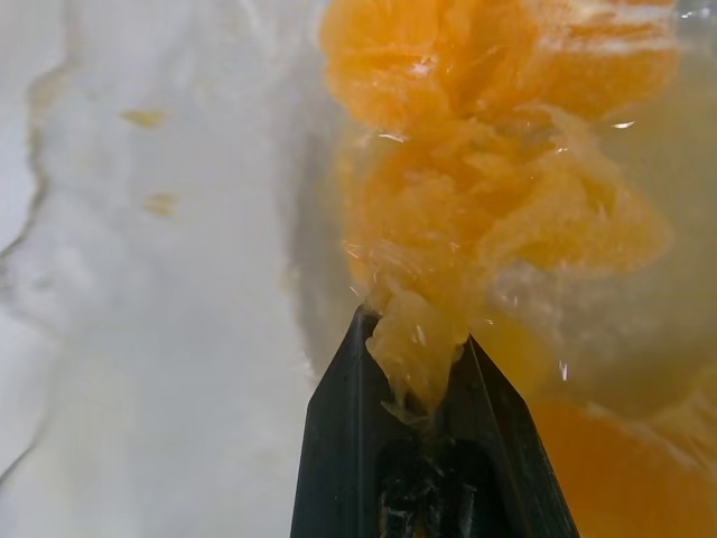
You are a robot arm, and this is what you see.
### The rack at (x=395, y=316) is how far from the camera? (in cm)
There isn't a rack in this view.

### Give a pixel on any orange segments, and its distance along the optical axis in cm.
(x=417, y=348), 6.9 cm

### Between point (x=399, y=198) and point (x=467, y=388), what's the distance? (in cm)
3.6 cm.

